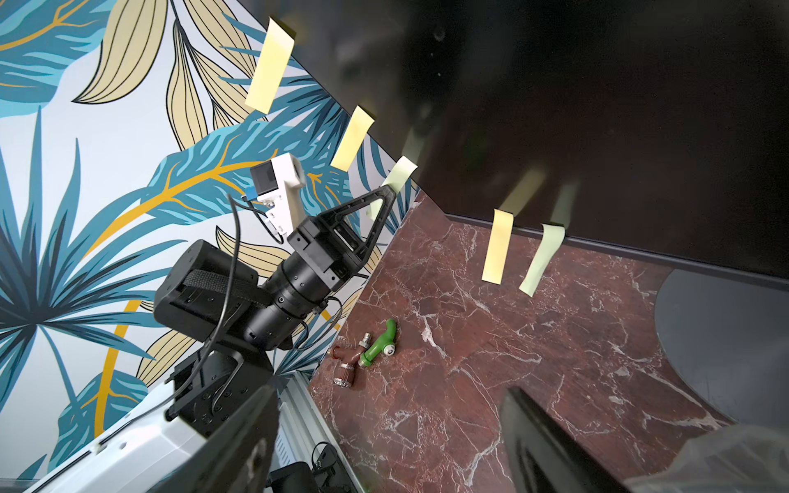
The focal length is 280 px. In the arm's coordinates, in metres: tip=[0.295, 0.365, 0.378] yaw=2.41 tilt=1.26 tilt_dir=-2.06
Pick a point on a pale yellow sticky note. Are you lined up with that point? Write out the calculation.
Pale yellow sticky note: at (277, 45)
Spot straight below the gripper: (580, 472)
Offset right in the image ≈ -0.046 m
Offset up in the image ≈ 0.218 m
Image right, in the arm's axes = (cos(yaw), sin(yaw)) = (cos(2.41), sin(2.41)) = (-0.744, 0.668)
Image up, in the arm's axes = (-sin(yaw), cos(yaw)) = (-0.668, -0.744)
Move = offset right × image right + offset up × image up = -0.046 × (-0.744, 0.668) + 0.218 × (-0.668, -0.744) = (-0.111, -0.193) m
Goal = tip + move = (0.295, 0.365) + (-0.111, -0.193) = (0.184, 0.172) m
Length of the move = √((-0.111)² + (-0.193)²) = 0.223 m
Lined up (within 0.02 m)? 0.223 ≥ 0.02, so no
